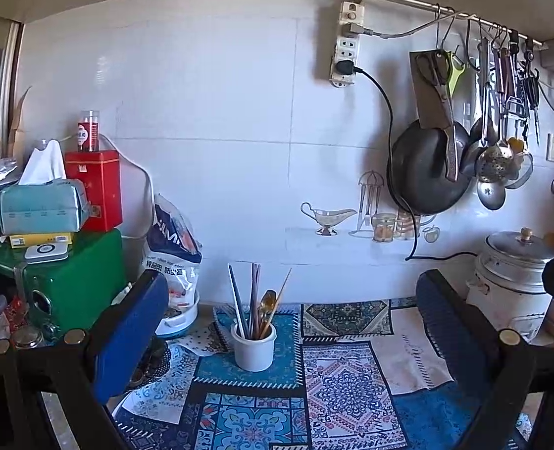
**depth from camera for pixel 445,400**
0.484 metres

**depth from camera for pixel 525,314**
0.514 metres

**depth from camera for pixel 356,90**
0.624 metres

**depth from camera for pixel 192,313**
0.669 metres

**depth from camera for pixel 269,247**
0.744 metres

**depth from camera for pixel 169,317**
0.617 metres

